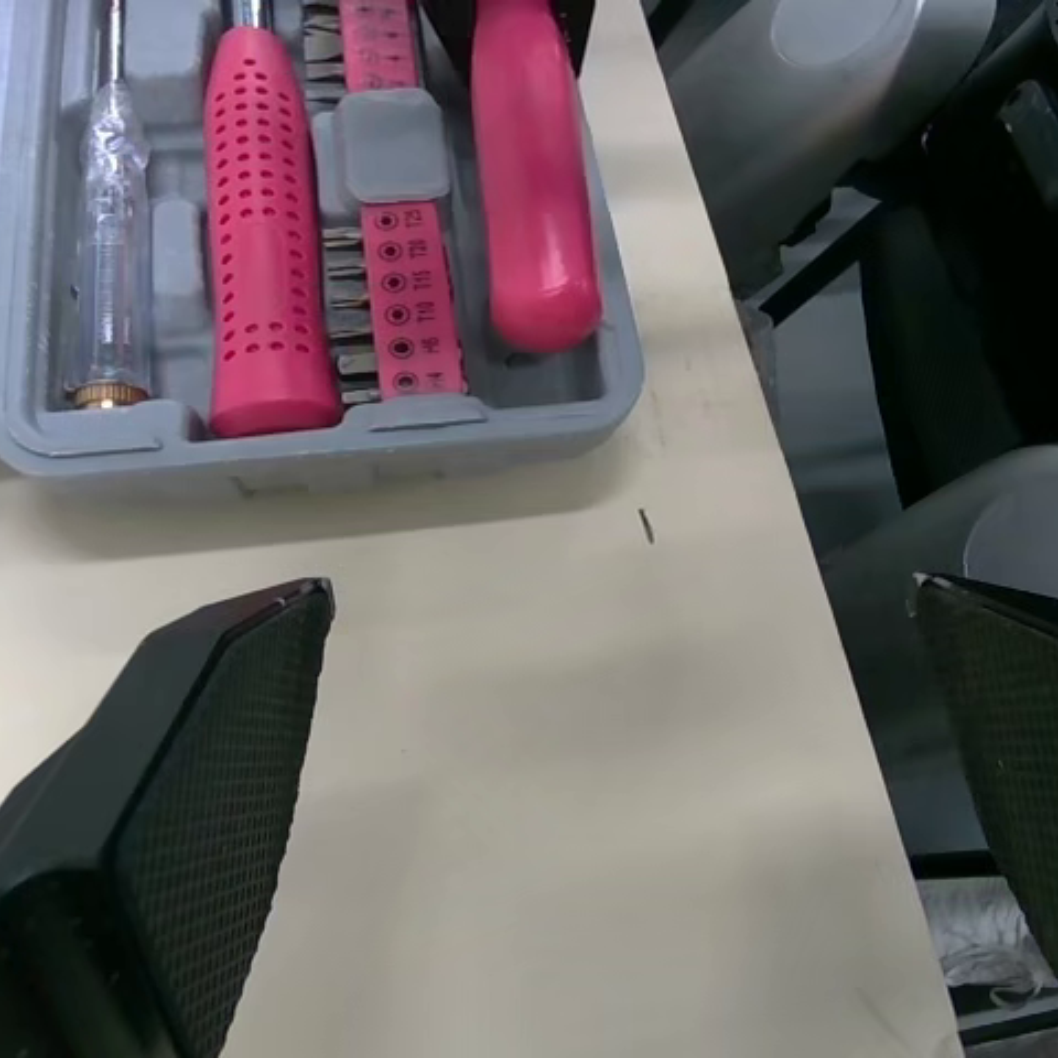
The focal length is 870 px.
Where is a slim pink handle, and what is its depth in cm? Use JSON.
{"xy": [547, 307], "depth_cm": 14.5}
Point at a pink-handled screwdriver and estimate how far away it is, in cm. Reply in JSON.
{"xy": [274, 380], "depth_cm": 15.3}
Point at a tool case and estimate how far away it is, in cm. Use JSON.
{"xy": [3, 120], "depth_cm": 16.7}
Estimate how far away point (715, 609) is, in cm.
16.1
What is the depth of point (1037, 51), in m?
0.284
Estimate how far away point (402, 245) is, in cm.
17.1
